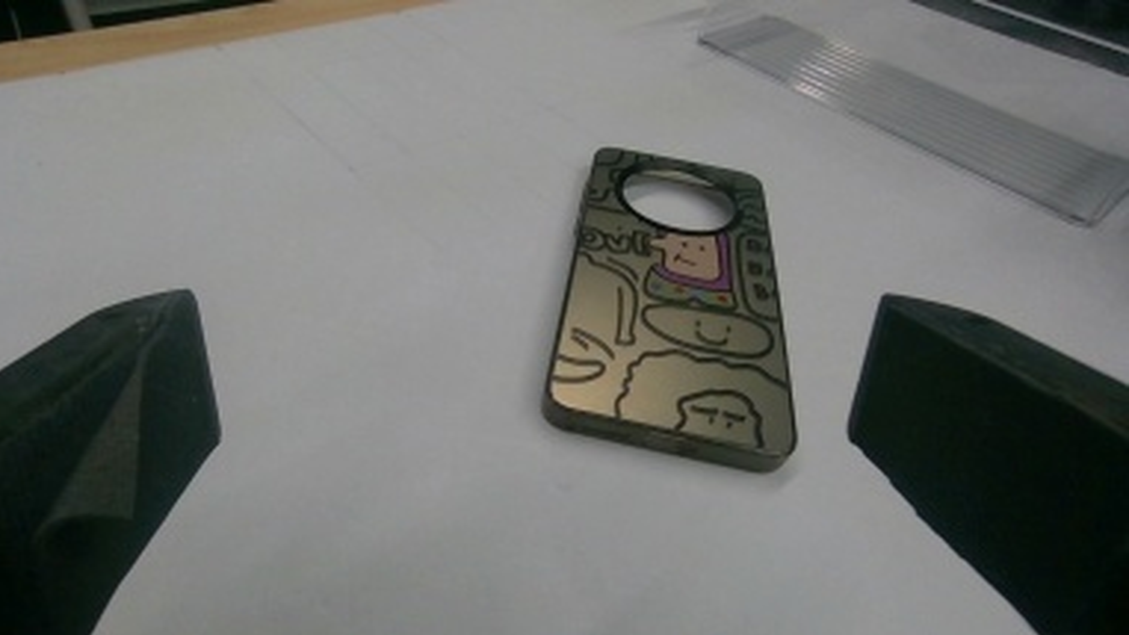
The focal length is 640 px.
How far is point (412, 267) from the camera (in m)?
0.251
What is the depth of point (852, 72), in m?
0.423
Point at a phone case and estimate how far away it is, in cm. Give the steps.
Pixel: (669, 364)
Edge pixels: (568, 286), (783, 328)
Size in pixels = √((783 - 568)² + (328 - 286)²) = 219 px
Real size ≈ 7.8 cm
Depth = focal length × real size / size in pixels = 640 × 7.8 / 219 = 22.8 cm
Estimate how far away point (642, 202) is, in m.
0.298
